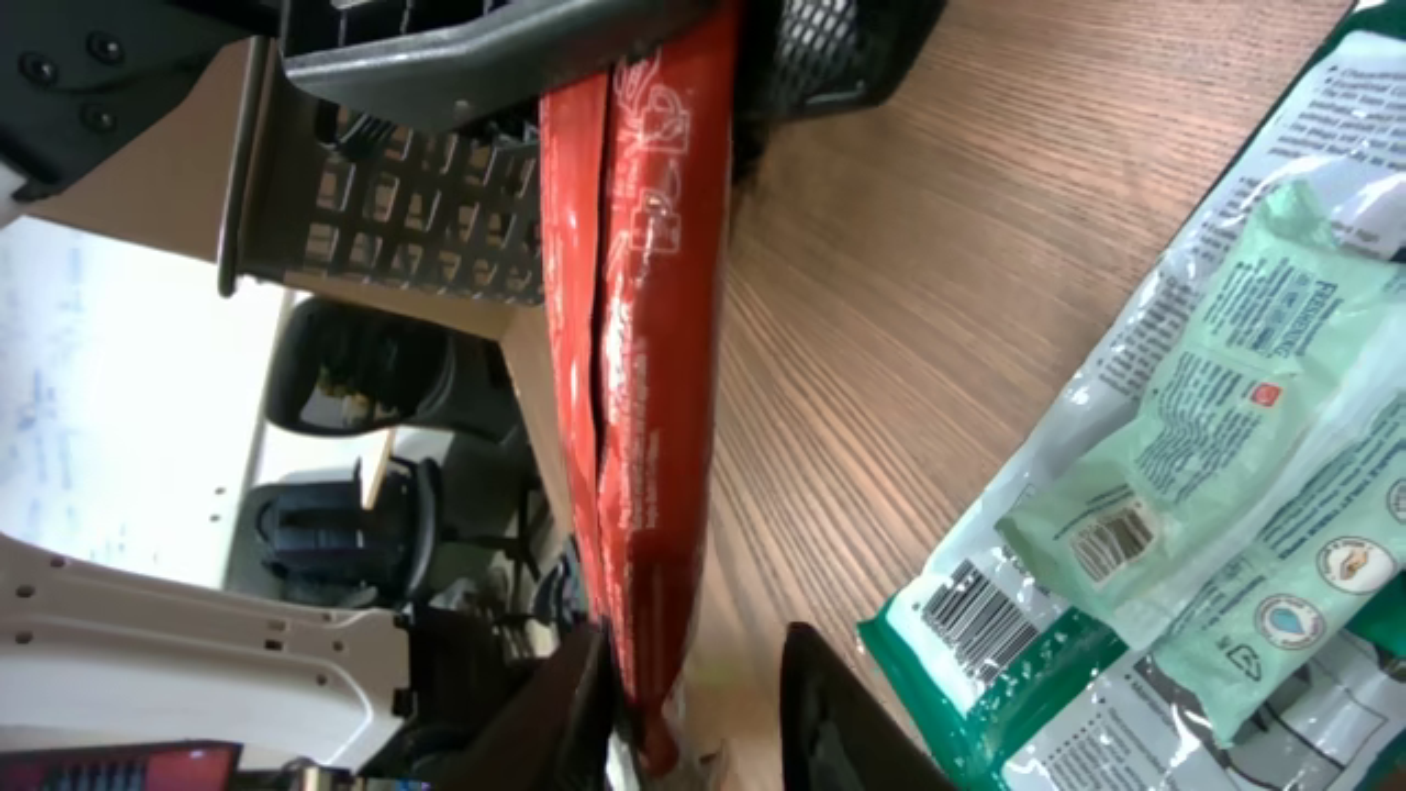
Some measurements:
Q: To slide the green package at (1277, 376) toward the centre of the photo, which side of it should I push, left or right?
A: right
Q: Which direction would be a mistaken instruction for sliding from the barcode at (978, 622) over to the green package in this image, right or left?
A: left
Q: Moving the barcode and the green package only sideways so that one eclipses the other as seen from the camera, which gets eclipsed, the green package or the barcode?
A: the barcode
Q: Which way should the camera pan to push the barcode out of the frame as quickly as possible: left or right?
A: left
Q: If you pan a magnifier upward starting at the photo's bottom edge, which of the green package or the barcode does it pass over first?
A: the barcode
